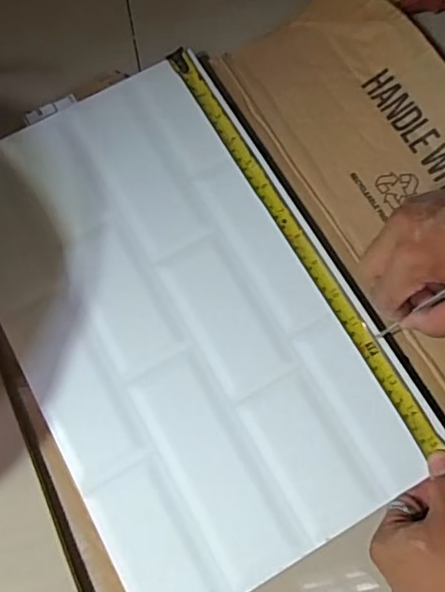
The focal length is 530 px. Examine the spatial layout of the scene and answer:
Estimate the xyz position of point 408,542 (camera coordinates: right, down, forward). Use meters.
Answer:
(0.108, 0.143, 0.318)

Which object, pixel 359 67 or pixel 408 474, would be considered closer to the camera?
pixel 408 474

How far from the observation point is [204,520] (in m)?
0.37

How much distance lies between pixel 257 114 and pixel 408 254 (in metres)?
0.22

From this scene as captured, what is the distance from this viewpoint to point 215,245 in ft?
1.39

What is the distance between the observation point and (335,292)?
1.361 feet

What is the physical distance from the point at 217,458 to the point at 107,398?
0.09m

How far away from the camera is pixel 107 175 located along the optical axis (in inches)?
17.13

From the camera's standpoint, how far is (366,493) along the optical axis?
38.3 cm

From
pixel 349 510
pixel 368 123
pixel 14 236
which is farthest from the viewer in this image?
pixel 368 123

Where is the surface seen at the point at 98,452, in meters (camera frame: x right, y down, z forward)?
(-0.090, 0.113, 0.381)

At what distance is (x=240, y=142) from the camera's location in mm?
442

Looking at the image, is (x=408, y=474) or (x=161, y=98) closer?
(x=408, y=474)

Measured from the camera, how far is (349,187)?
1.488 ft

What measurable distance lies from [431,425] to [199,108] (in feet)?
1.02

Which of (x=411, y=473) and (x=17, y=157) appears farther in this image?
(x=17, y=157)

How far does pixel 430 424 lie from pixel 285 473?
0.369 ft

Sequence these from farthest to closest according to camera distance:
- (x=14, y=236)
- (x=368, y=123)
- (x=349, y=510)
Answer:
(x=368, y=123)
(x=14, y=236)
(x=349, y=510)

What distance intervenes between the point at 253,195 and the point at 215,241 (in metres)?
0.05

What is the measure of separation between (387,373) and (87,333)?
0.23 m

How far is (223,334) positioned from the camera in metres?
0.41

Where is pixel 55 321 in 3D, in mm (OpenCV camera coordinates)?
(-129, 20, 402)

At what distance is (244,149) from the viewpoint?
0.44 m
